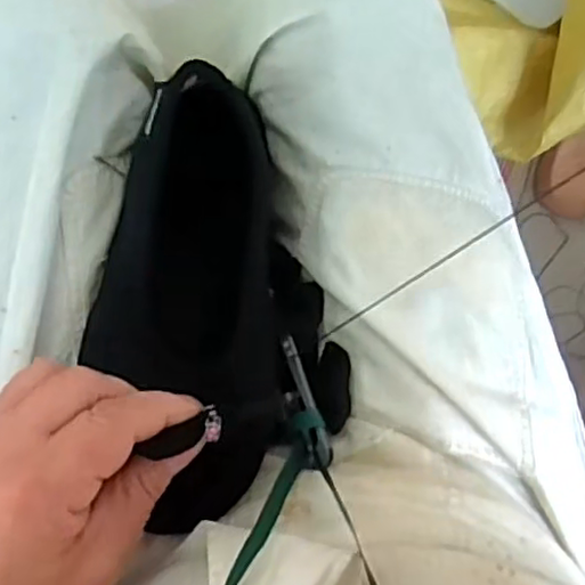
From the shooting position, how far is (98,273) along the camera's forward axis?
376mm

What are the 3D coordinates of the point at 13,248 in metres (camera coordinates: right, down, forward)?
(-0.136, -0.022, 0.364)

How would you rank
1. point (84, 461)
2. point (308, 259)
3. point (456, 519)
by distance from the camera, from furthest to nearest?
point (308, 259) → point (456, 519) → point (84, 461)

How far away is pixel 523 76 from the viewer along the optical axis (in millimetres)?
650

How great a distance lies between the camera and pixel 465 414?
0.37 m

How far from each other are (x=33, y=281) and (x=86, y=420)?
10.7 cm

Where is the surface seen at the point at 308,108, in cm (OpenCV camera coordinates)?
(0.8, -9.5, 37.5)

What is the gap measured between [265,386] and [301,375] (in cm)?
2.2

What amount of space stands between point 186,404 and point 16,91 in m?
0.18

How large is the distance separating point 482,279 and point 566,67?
33.0cm

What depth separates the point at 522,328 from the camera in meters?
0.39

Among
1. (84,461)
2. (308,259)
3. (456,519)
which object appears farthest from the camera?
(308,259)

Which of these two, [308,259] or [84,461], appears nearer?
[84,461]

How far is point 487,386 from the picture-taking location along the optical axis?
37.5cm

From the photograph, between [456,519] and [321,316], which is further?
[321,316]

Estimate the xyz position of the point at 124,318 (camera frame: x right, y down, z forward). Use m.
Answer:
(-0.079, 0.012, 0.351)

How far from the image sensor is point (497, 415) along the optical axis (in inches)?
14.77

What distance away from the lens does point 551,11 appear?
623mm

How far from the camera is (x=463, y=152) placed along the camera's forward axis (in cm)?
38.2

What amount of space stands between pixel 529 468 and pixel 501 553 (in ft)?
0.17

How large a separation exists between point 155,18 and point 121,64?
0.08 m

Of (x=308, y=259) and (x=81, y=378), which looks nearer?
(x=81, y=378)

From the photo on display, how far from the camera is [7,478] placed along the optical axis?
26.8 centimetres
